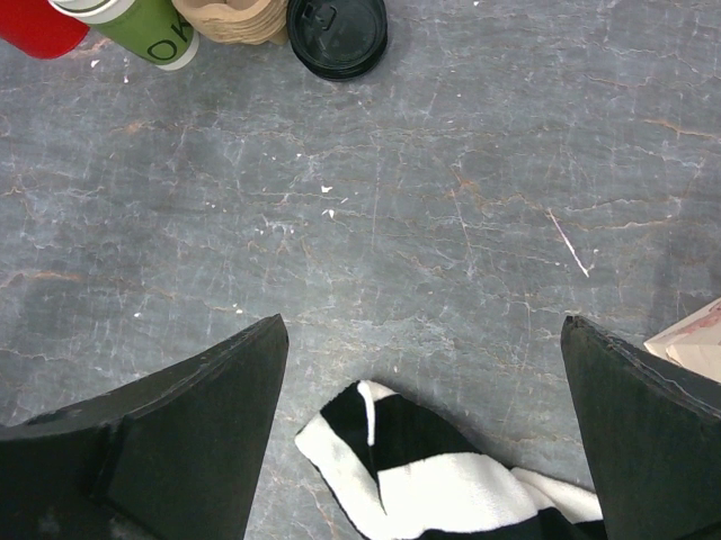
**In this wrist-cam shot, is the black lid right of the fingers? Write 1 for yes and 0 for no.**
0

**What's the fingertip-to-target distance if the target is the cup located at x=143, y=23 (mm)? Just the number.**
445

